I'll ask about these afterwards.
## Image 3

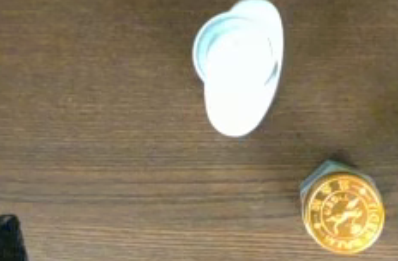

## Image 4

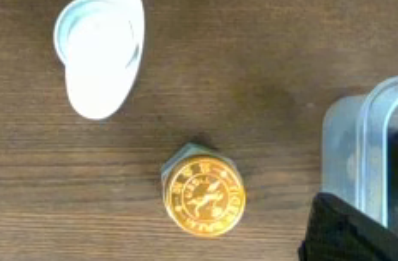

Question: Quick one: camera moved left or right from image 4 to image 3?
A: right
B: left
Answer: B

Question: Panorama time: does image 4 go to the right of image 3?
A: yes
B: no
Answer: A

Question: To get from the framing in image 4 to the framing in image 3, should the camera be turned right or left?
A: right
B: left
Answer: B

